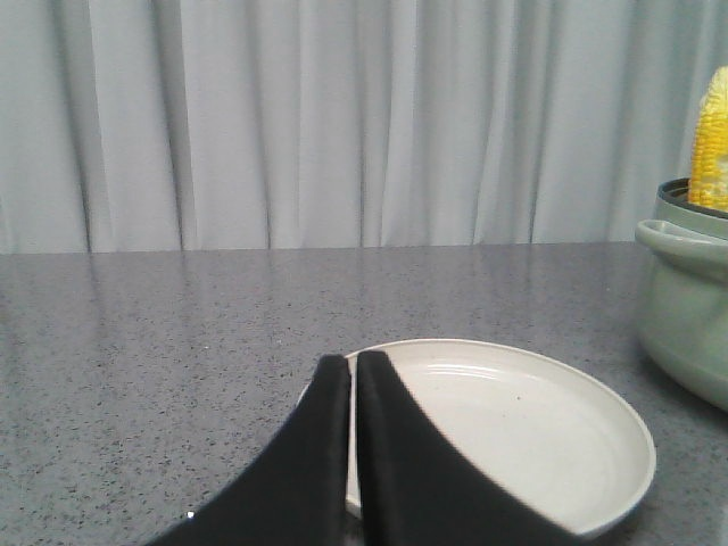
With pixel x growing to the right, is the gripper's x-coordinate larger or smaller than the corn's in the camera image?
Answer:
smaller
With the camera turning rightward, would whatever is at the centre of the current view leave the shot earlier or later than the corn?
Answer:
earlier
